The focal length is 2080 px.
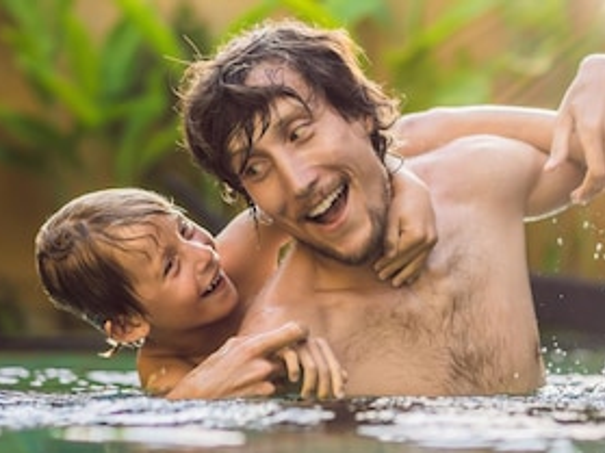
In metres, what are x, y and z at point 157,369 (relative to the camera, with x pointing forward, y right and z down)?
(3.52, -0.25, 0.24)

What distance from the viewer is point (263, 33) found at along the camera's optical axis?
326 centimetres

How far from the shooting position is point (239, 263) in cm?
352

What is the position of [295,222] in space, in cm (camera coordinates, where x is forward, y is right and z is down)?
(308, -1, -1)

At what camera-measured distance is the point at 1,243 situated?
34.2 feet

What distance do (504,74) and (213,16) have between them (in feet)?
4.83

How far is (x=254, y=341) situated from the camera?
306 centimetres

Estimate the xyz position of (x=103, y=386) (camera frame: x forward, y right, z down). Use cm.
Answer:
(408, -39, 31)

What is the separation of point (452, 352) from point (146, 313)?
0.49 meters

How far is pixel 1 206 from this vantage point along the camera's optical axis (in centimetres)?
1048

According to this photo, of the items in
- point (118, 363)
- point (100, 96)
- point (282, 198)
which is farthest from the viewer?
point (100, 96)

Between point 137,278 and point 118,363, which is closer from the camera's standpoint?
point 137,278

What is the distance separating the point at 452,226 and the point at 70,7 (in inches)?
271

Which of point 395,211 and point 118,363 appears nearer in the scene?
point 395,211

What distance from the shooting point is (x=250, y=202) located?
328 centimetres

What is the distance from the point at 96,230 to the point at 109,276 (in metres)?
0.07

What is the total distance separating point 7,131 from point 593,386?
685 cm

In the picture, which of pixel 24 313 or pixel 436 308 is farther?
pixel 24 313

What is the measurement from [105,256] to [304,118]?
410 millimetres

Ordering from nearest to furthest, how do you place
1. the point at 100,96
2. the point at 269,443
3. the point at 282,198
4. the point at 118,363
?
the point at 269,443, the point at 282,198, the point at 118,363, the point at 100,96

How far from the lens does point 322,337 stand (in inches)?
128

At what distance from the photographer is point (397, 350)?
3.28 meters

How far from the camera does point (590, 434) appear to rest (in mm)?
2356
